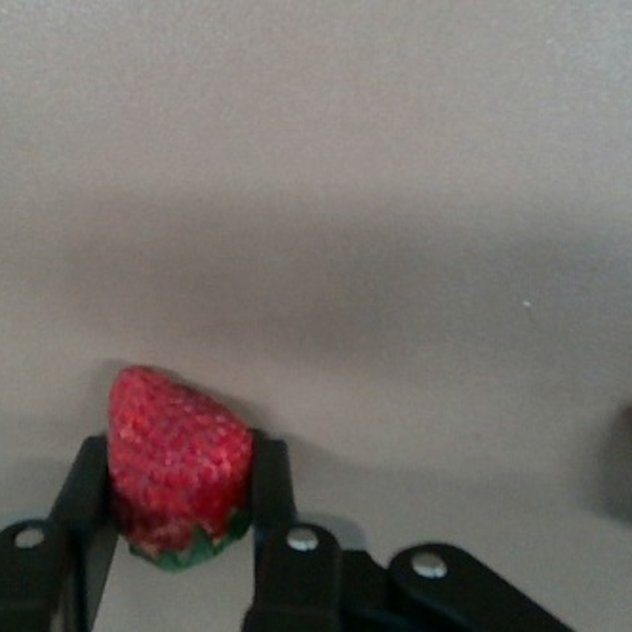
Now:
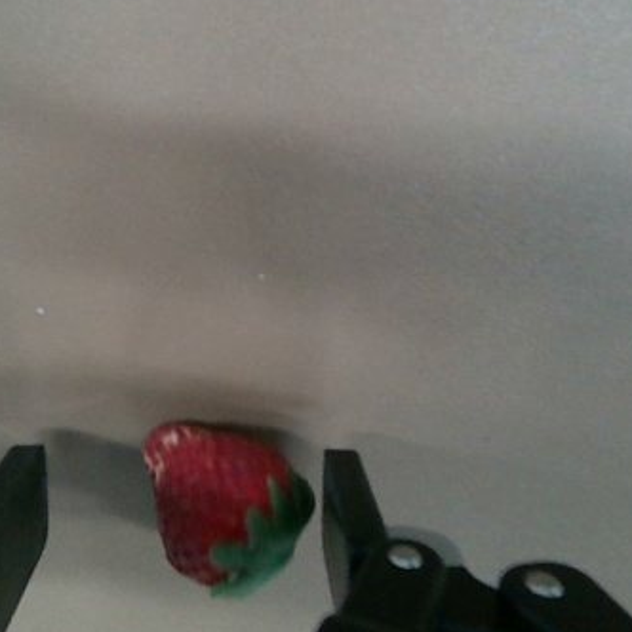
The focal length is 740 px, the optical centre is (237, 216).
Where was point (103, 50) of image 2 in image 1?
[619, 40]
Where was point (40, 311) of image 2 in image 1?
[537, 301]
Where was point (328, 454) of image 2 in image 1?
on the gripper
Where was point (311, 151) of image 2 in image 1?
out of view
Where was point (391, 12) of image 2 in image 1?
out of view
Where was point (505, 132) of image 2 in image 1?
out of view
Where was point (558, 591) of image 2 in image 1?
on the gripper
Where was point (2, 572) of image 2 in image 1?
on the gripper
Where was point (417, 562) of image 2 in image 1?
on the gripper
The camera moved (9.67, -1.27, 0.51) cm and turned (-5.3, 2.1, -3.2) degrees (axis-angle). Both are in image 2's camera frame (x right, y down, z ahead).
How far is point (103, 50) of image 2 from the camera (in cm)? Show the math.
In image 1: (619, 40)
Lens distortion: small
With the camera's turn undone = (619, 40) rotated by (5.3, -2.1, 3.2) degrees = (605, -9)
Shift in x = 605 − 103 = 502 px
Pixels from centre = 605 − 237 = 368 px
Depth = (focal length × move right − pixels from centre × move ahead) ÷ shift = (740 × 9.67 − 368 × 0.51) ÷ 502 = (7155.8 − 187.68) ÷ 502 = 6968.12 ÷ 502 = 13.9 cm
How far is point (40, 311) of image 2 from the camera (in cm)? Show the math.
In image 1: (537, 301)
Lens distortion: small
With the camera's turn undone = (537, 301) rotated by (5.3, -2.1, 3.2) degrees = (501, 247)
Shift in x = 501 − 40 = 461 px
Pixels from centre = 501 − 237 = 264 px
Depth = (focal length × move right − pixels from centre × move ahead) ÷ shift = (740 × 9.67 − 264 × 0.51) ÷ 461 = (7155.8 − 134.64) ÷ 461 = 7021.16 ÷ 461 = 15.2 cm
